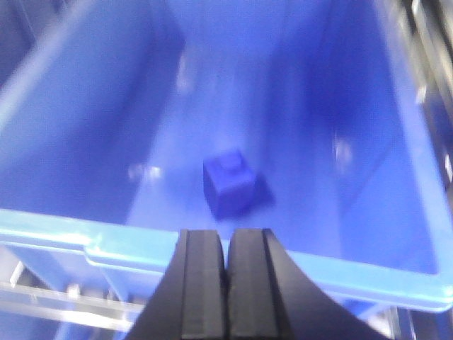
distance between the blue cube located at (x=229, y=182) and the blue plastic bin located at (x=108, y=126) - 20.6 cm.
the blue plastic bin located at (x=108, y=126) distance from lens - 46.8 cm.
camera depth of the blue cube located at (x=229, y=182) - 35.8 cm.
